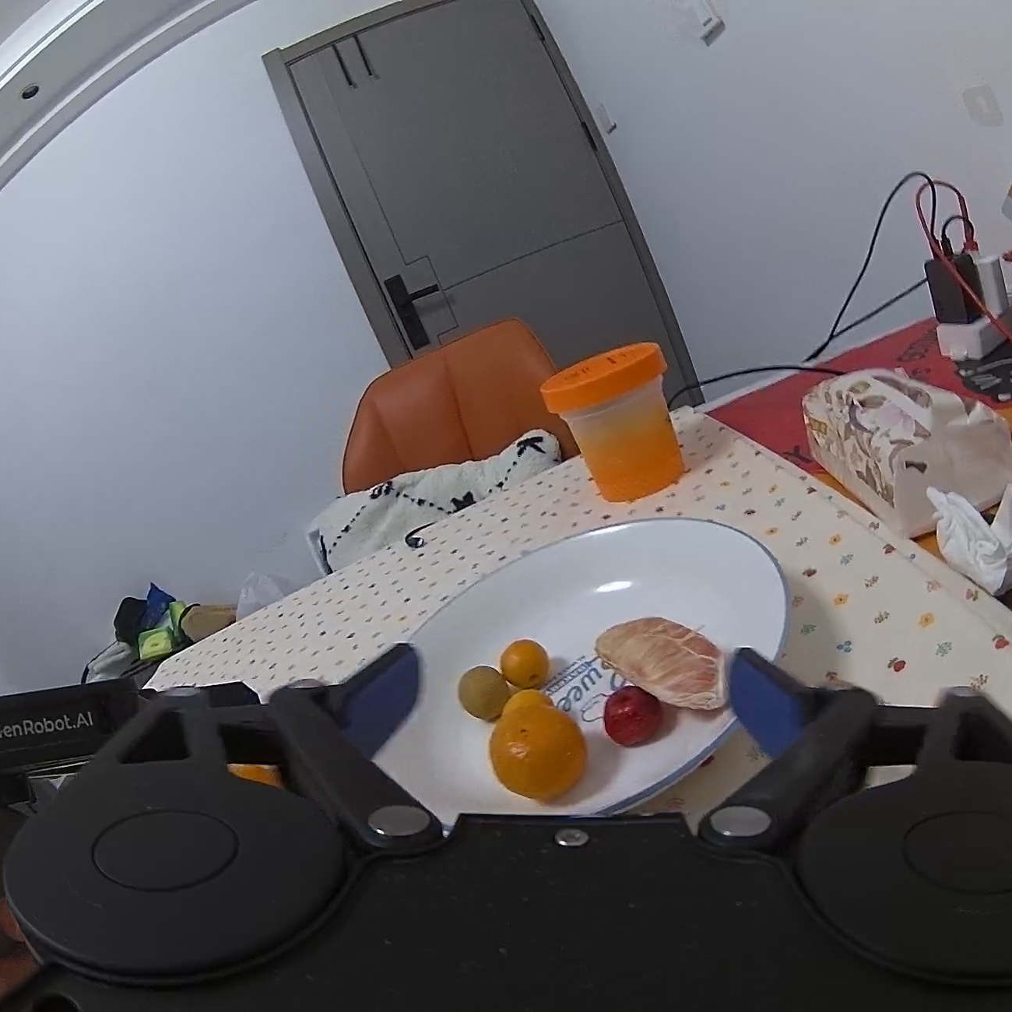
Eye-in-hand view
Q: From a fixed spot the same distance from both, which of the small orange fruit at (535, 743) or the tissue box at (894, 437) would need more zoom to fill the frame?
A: The small orange fruit.
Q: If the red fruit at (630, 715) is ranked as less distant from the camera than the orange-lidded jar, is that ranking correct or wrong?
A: Correct.
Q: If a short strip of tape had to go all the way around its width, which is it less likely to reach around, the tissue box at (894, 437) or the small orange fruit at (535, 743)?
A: The tissue box.
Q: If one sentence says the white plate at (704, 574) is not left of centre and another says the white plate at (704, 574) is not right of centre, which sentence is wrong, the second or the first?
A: The second.
